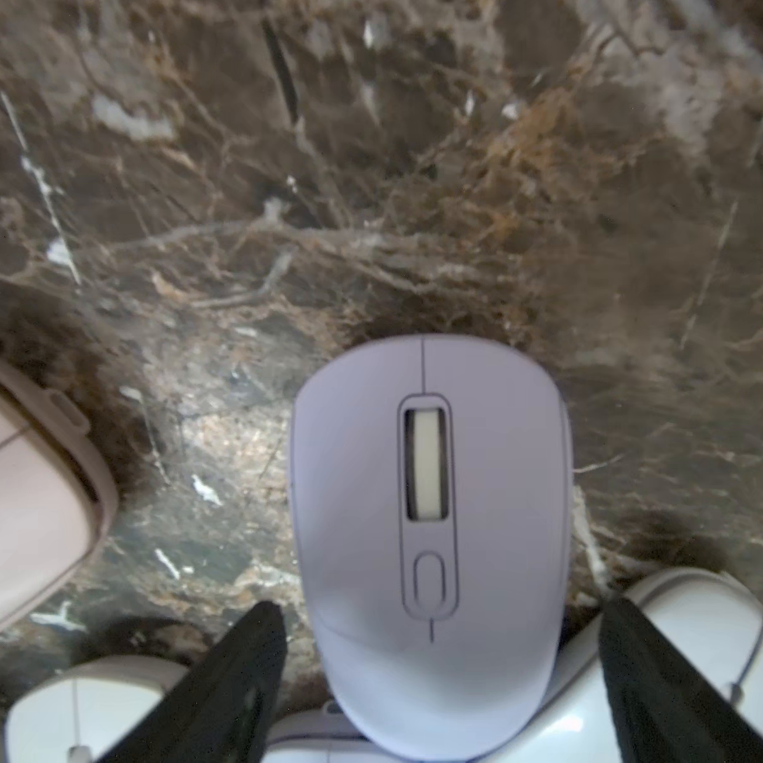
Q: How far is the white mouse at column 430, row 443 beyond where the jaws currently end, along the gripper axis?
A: About 0.6 cm along the axis.
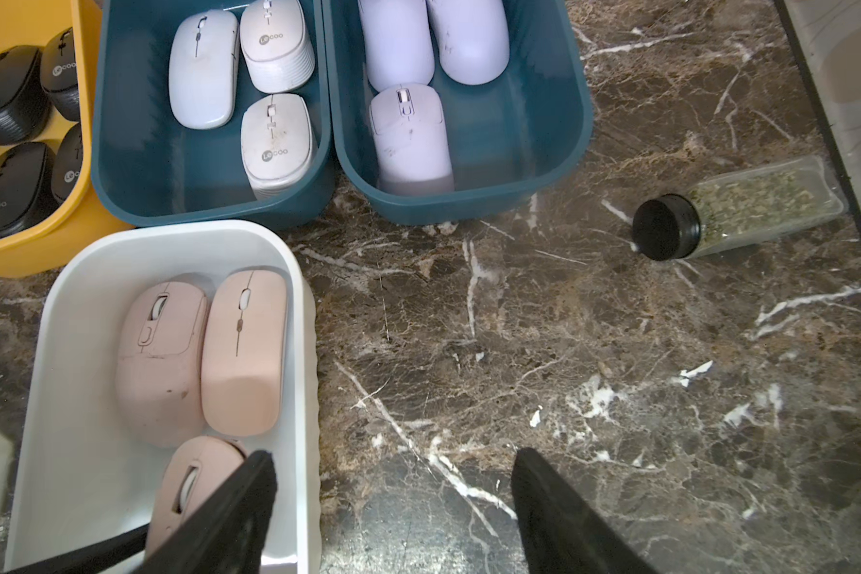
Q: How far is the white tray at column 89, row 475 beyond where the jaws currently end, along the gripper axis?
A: About 7.3 cm along the axis.
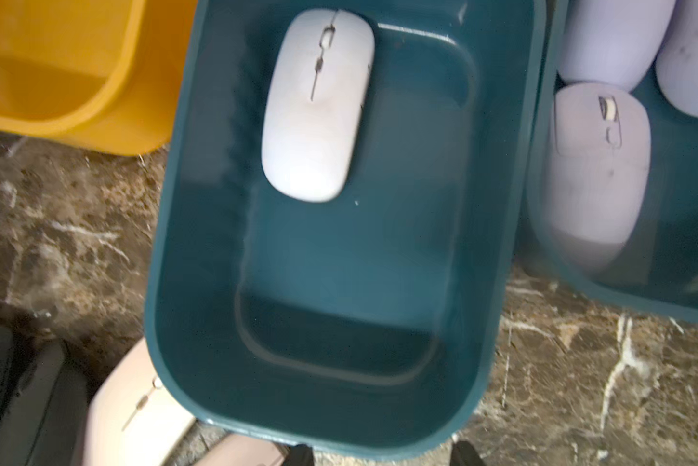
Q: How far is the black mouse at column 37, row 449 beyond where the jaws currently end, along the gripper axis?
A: About 5.7 cm along the axis.
